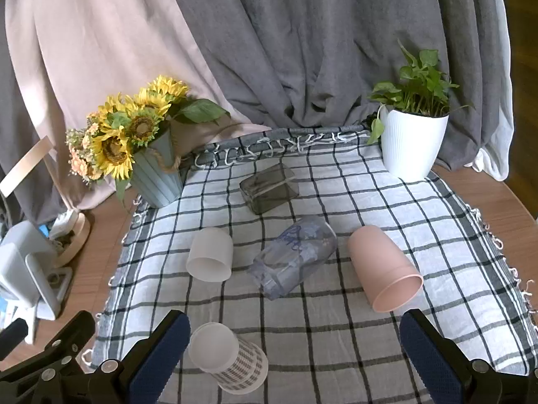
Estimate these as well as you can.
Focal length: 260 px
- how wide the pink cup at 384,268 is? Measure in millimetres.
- approx. 66mm
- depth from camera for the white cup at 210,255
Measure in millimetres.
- approx. 340mm
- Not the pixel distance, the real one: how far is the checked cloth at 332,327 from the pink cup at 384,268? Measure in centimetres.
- approx. 10.1cm
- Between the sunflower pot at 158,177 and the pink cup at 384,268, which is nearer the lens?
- the pink cup
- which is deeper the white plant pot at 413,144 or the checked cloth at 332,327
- the white plant pot
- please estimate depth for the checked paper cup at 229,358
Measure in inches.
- approx. 8.5in
